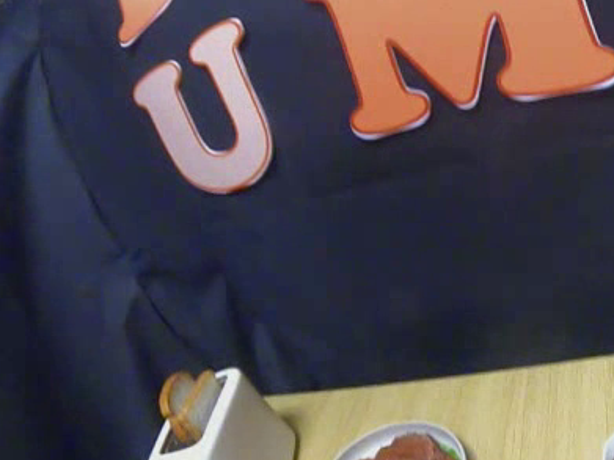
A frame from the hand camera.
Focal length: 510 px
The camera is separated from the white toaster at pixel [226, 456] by 58.2cm.
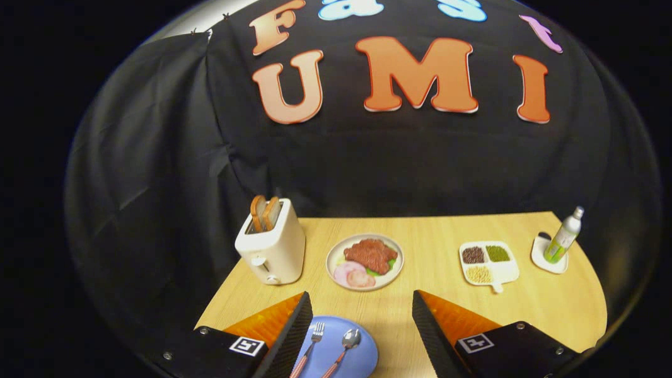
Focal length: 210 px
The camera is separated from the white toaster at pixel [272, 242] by 42.1cm.
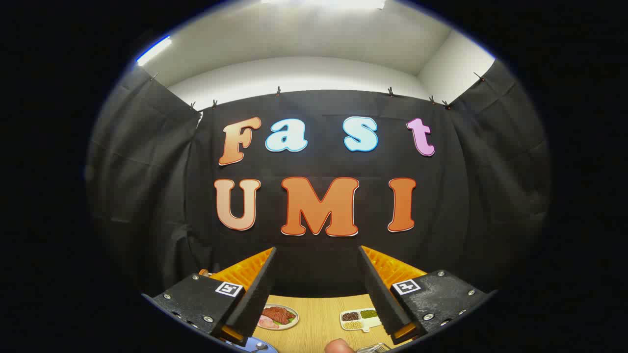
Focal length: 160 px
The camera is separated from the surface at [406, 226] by 68.4cm.
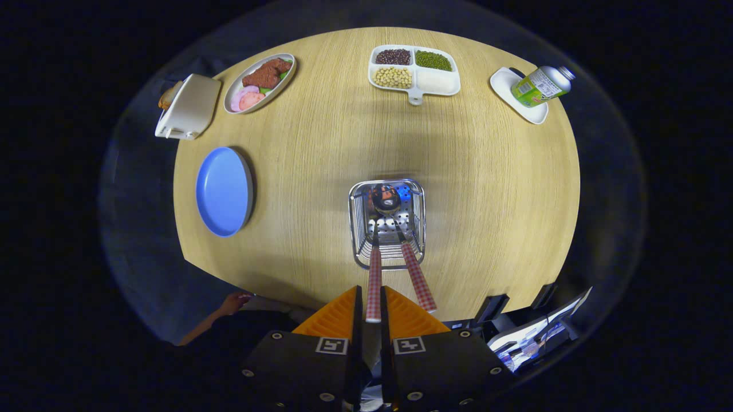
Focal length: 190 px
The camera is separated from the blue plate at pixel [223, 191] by 31.5cm.
